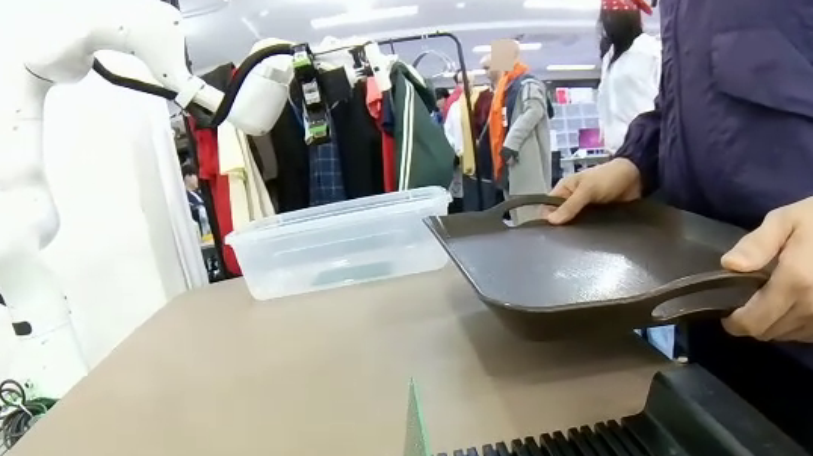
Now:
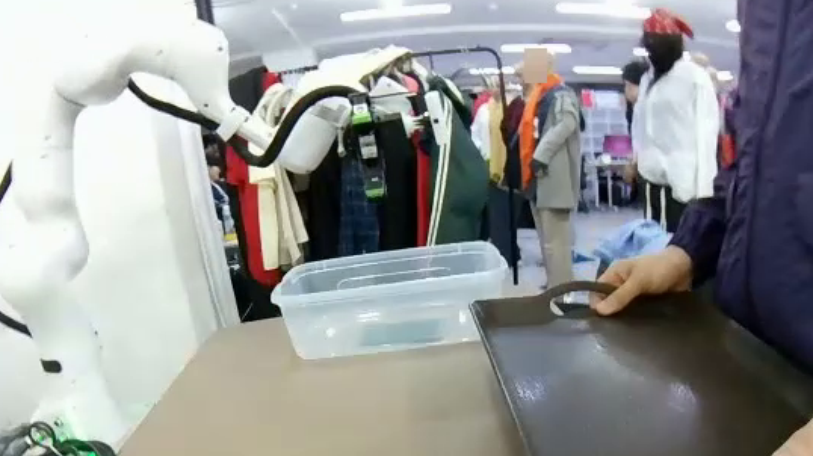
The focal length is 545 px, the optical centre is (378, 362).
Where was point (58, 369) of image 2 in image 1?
[28, 330]
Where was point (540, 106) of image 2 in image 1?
[507, 95]
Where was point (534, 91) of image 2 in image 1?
[501, 80]
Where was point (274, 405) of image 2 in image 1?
[228, 332]
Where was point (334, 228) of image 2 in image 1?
hidden
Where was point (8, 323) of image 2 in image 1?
out of view
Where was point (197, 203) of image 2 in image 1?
[171, 201]
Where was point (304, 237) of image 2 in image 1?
hidden
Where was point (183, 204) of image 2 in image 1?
[157, 199]
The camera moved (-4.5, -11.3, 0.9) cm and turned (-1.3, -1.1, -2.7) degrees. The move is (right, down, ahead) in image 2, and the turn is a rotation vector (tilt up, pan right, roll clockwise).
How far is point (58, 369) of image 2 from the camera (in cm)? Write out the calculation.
Same point in image 1: (28, 330)
Lens distortion: too large to triangulate
Depth ≈ 82.5 cm
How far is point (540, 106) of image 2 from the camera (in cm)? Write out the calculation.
Same point in image 1: (507, 95)
Lens distortion: too large to triangulate
Depth ≈ 298.3 cm
